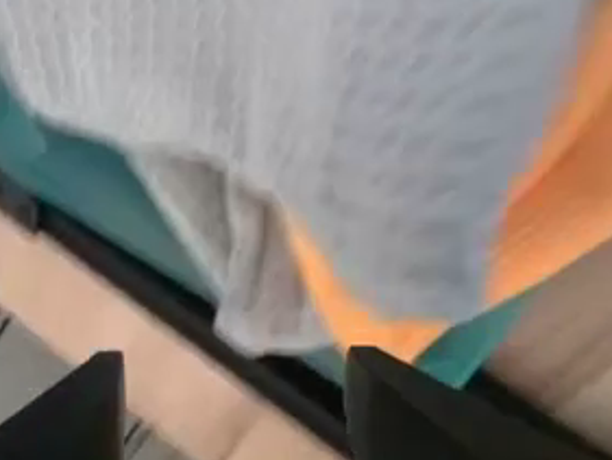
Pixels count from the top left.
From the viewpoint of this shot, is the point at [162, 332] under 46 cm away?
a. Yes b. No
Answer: a.
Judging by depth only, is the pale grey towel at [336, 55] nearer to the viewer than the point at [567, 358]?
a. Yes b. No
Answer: a.
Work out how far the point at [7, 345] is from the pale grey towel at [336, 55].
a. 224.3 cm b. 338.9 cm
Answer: a.
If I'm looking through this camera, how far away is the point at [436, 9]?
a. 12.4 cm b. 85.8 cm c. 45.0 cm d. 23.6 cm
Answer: a.
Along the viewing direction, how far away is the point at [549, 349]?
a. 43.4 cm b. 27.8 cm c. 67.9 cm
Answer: b.
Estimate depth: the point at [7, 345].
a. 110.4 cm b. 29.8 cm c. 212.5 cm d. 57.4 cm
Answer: c.
